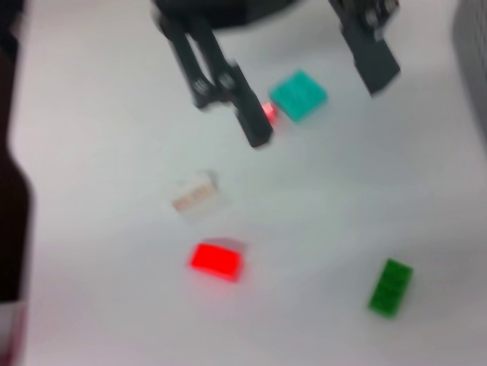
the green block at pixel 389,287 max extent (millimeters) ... 35
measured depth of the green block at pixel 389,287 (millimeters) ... 272
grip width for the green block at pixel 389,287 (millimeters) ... 16
